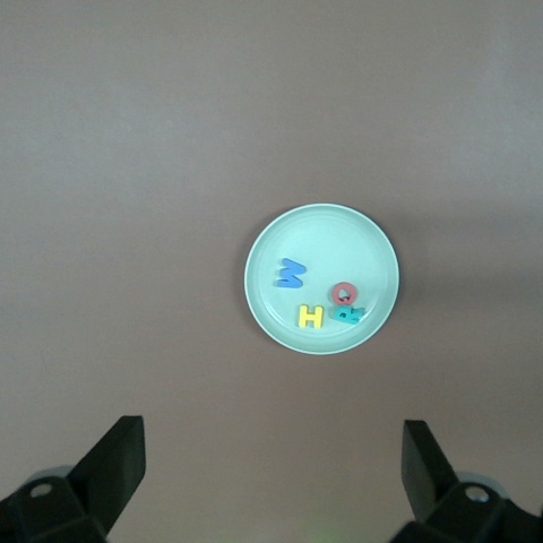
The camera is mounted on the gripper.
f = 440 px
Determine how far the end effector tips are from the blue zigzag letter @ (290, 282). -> The gap is 0.424 metres.
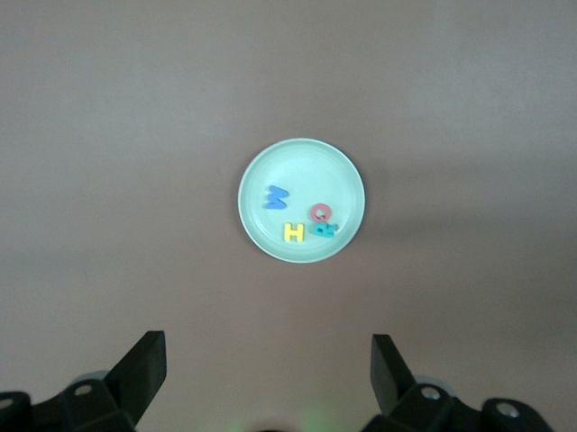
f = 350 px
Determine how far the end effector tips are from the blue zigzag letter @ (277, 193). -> The gap is 0.418 metres.
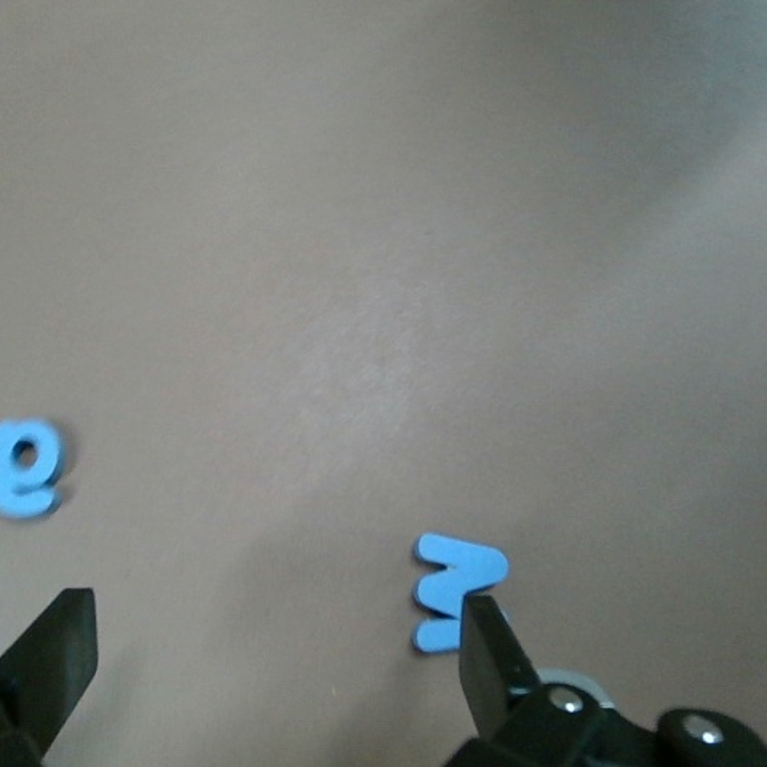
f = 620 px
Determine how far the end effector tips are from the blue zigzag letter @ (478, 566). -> The gap is 0.081 metres.
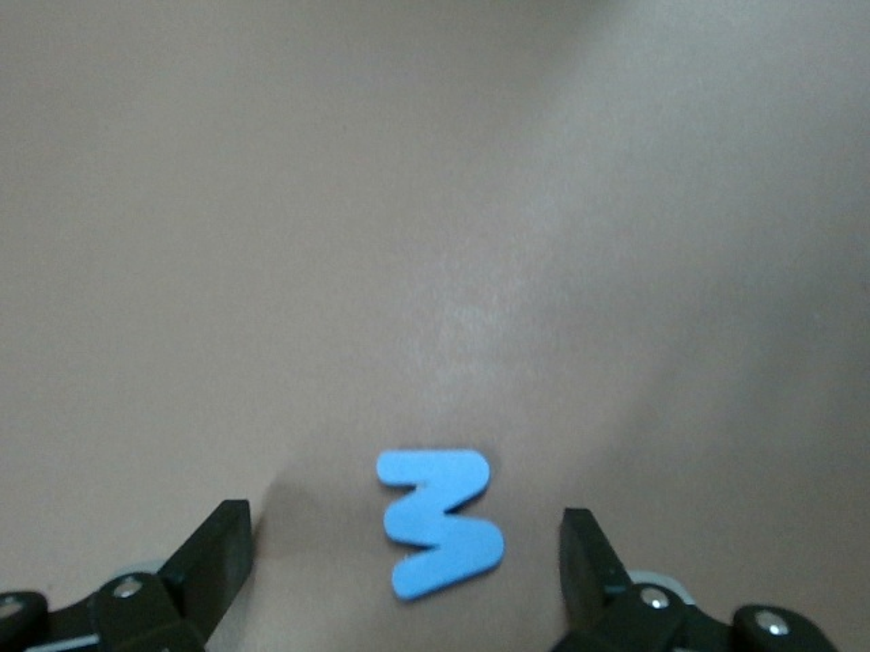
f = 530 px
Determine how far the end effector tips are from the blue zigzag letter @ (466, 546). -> The gap is 0.030 metres.
